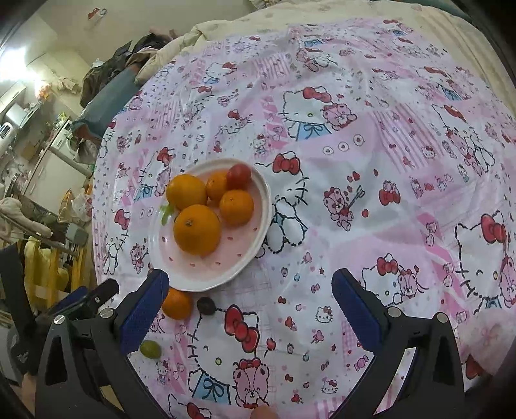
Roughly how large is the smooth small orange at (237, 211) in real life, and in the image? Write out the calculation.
Physical size ≈ 4.5 cm
Edge pixels: (233, 190), (240, 225)
Size in pixels = √((240 − 233)² + (225 − 190)²) = 36 px
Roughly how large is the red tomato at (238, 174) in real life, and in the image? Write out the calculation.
Physical size ≈ 3.3 cm
Edge pixels: (238, 163), (238, 189)
Size in pixels = 189 − 163 = 26 px
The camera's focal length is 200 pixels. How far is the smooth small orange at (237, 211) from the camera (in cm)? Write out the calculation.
Distance = focal length × physical size ÷ size in pixels = 200 × 4.5 ÷ 36 = 25.0 cm
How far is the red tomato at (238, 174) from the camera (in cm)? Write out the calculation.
Distance = focal length × physical size ÷ size in pixels = 200 × 3.3 ÷ 26 = 25.4 cm
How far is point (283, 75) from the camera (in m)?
0.345
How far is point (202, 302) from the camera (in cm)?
21.9
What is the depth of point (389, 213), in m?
0.180
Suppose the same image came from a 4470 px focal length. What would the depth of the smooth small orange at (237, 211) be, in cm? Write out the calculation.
Distance = focal length × physical size ÷ size in pixels = 4470 × 4.5 ÷ 36 = 558.8 cm
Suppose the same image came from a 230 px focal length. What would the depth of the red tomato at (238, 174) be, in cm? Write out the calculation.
Distance = focal length × physical size ÷ size in pixels = 230 × 3.3 ÷ 26 = 29.2 cm
